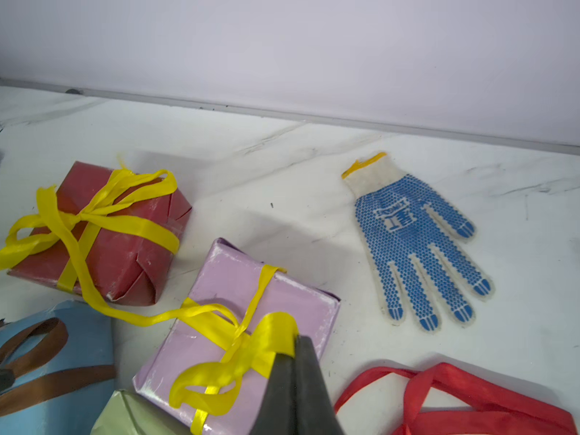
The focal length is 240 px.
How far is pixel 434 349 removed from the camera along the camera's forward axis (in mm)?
269

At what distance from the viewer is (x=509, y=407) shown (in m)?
0.23

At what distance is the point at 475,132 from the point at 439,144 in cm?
8.2

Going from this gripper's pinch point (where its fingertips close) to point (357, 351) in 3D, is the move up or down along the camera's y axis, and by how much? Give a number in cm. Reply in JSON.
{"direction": "down", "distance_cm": 9.0}

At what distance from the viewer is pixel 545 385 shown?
249 millimetres

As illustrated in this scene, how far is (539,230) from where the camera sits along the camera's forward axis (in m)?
0.30

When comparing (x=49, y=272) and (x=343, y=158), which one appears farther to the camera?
(x=343, y=158)

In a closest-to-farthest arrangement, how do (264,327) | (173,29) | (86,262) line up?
(264,327) < (86,262) < (173,29)

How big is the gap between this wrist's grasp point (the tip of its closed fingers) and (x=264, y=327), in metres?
0.02

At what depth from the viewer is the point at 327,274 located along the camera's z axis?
30.8cm

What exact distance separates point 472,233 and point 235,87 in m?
0.41

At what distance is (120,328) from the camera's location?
0.31 m

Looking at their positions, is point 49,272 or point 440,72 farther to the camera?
point 440,72

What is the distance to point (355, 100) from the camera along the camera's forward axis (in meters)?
0.39

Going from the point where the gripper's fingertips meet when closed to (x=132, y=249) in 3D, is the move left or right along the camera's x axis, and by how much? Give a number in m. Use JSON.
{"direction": "left", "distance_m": 0.169}

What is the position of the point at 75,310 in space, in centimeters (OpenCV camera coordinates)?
(-22.0, 8.9, 25.5)

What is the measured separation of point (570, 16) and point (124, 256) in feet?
1.68

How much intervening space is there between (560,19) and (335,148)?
26.4 centimetres

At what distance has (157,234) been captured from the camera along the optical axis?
11.16 inches

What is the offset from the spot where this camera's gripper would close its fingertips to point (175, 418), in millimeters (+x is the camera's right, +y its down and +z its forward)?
(-101, 114, 120)

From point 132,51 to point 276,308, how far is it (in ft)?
1.49

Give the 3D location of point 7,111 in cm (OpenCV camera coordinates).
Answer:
(-54.8, -19.2, 47.4)

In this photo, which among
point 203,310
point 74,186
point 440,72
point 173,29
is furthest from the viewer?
point 173,29

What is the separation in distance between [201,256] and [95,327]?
12.9 centimetres

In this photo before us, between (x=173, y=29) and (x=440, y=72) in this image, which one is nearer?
(x=440, y=72)

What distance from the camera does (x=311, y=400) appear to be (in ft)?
0.21

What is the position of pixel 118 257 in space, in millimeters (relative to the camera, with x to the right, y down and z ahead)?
(-179, 39, 258)
